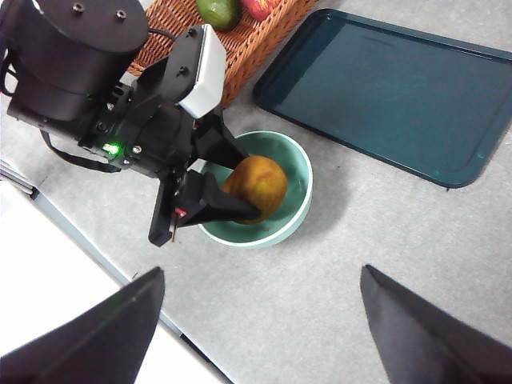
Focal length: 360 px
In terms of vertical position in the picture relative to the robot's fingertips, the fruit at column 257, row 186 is further up.
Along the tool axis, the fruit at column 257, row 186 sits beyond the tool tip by 19 centimeters.
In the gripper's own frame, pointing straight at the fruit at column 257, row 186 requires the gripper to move down.
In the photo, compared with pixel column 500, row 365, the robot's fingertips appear higher.
